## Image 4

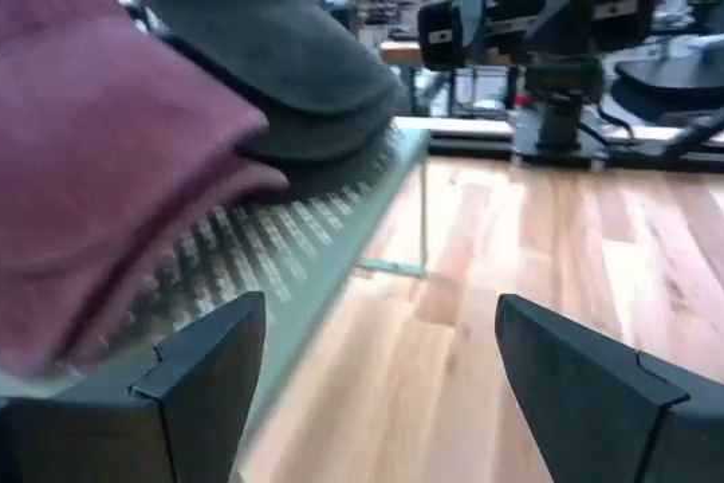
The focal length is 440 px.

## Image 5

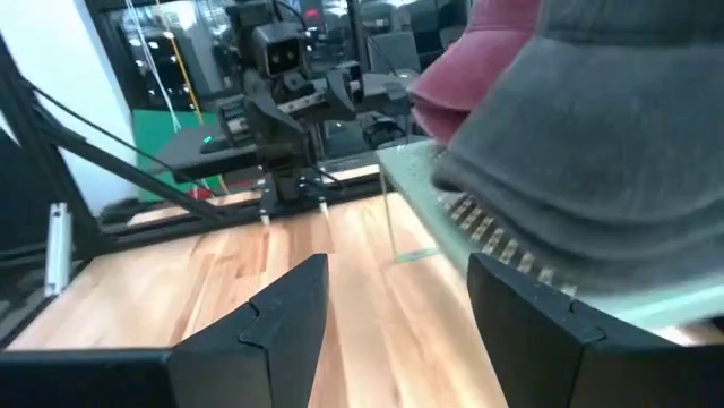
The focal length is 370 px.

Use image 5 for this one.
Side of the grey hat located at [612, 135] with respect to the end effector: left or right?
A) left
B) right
B
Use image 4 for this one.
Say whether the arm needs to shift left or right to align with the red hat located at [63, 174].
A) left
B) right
A
